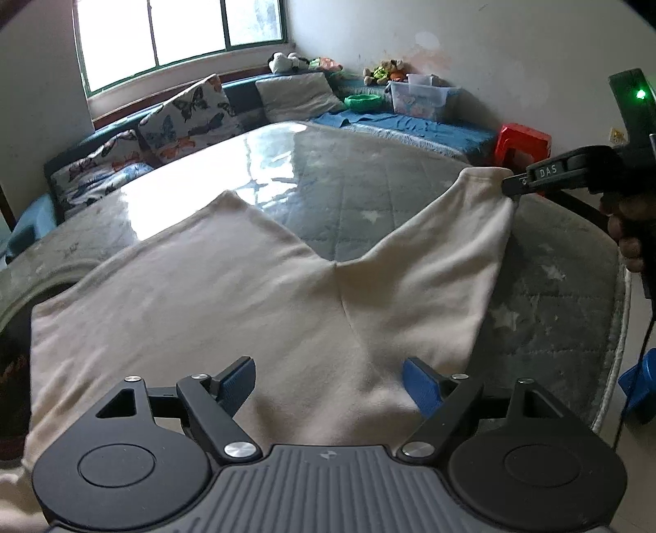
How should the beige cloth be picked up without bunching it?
Grip two corners and lift gently.
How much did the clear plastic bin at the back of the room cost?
I can't tell its price from the photo.
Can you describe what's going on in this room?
A beige piece of fabric is stretched out over a grey, star-patterned covered surface, with one corner held by a black hand-held gripper on the right. Another black gripper fills the bottom of the view. Behind them is a blue seat with patterned cushions, soft toys and a plastic bin beneath a bright window.
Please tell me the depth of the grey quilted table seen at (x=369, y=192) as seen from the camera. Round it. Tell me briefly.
The grey quilted table seen at (x=369, y=192) lies at roughly 13 in from the camera.
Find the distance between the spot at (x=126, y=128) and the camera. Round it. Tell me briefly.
Measured from the camera, the spot at (x=126, y=128) is 54 in away.
